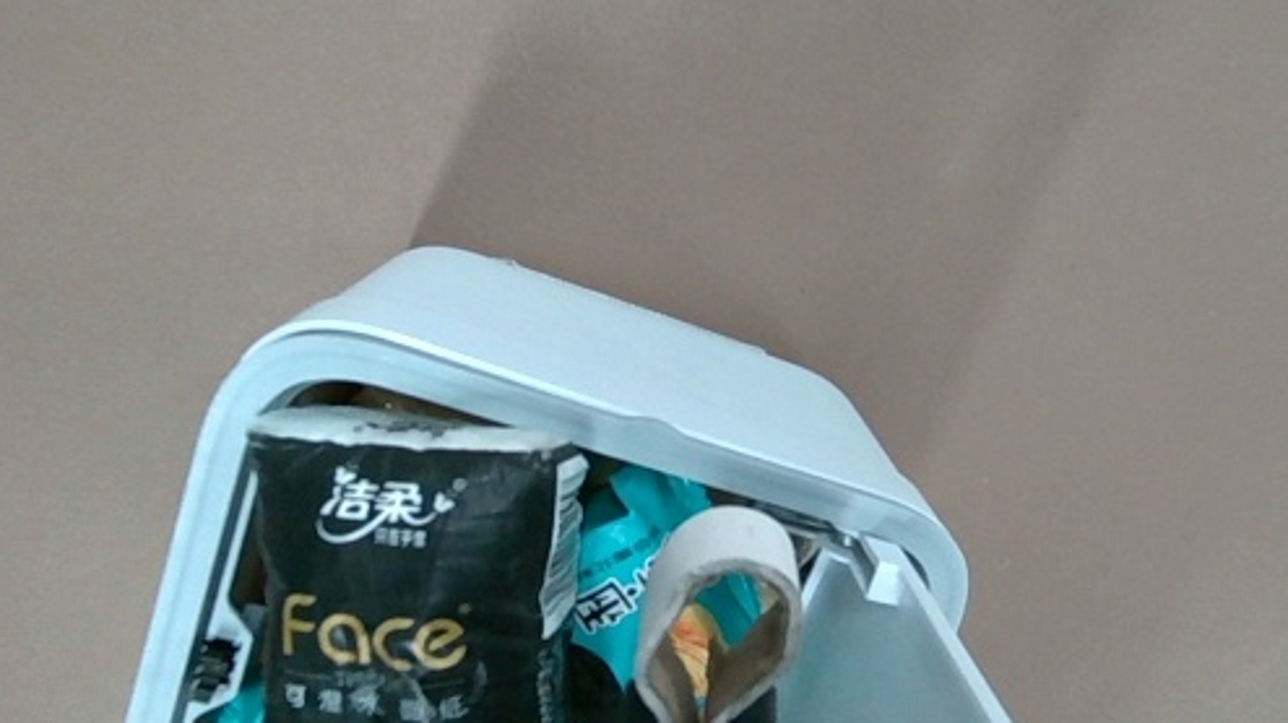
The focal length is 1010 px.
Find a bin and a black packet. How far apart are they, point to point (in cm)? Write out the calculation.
Bin: at (891, 713), depth ≈ 19.0 cm
Black packet: at (422, 539), depth ≈ 17.3 cm
Difference across the image ≈ 9.0 cm
Depth difference = 19.0 − 17.3 = 1.7 cm
Straight-line distance = √(difference across the image² + depth difference²) = √(9.0² + 1.7²) = 9.2 cm
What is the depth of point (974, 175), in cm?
30.1
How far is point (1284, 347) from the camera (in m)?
0.330
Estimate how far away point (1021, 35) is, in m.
0.290
